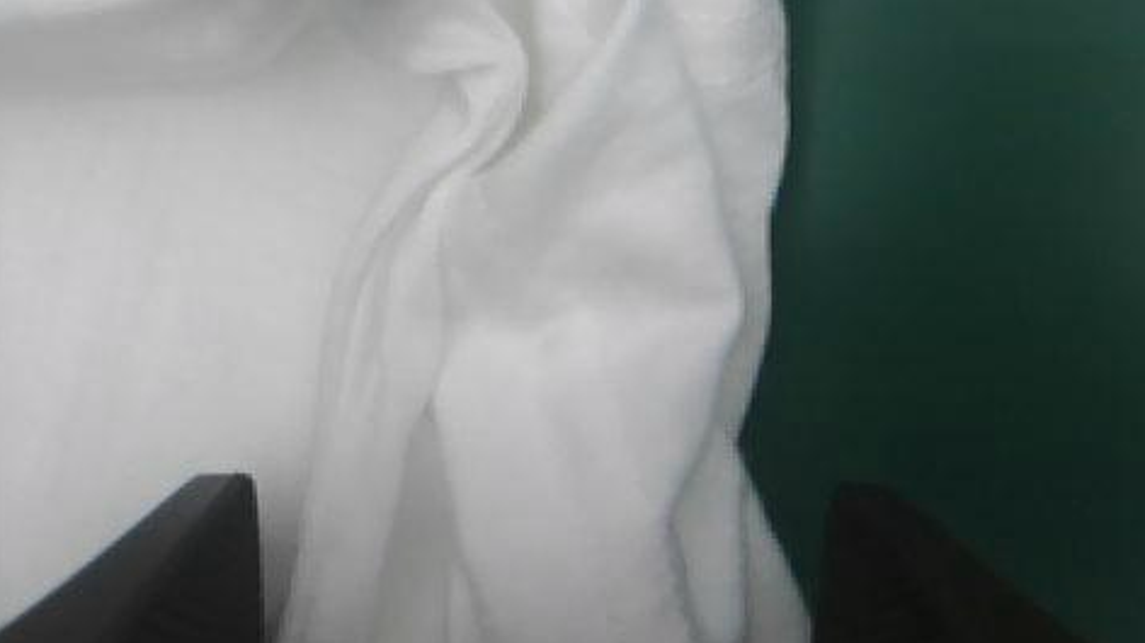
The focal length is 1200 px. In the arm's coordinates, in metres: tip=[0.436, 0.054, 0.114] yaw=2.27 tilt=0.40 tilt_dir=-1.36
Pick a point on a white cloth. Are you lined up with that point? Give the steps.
White cloth: pixel (277, 110)
Where the gripper would land: (539, 564)
Gap right in the picture ~ -0.038 m
Gap up in the picture ~ 0.044 m
Picture right, in the arm's axes = (cos(yaw), sin(yaw)) = (cos(2.27), sin(2.27)) = (-0.644, 0.765)
Picture up, in the arm's axes = (-sin(yaw), cos(yaw)) = (-0.765, -0.644)
Move = gap right * picture right + gap up * picture up = -0.038 * (-0.644, 0.765) + 0.044 * (-0.765, -0.644) = (-0.009, -0.057) m
Target = tip + move = (0.436, 0.054) + (-0.009, -0.057) = (0.427, -0.003) m
Distance to move = sqrt((-0.009)**2 + (-0.057)**2) = 0.058 m
Lined up (within 0.02 m)? 0.058 >= 0.02, so no
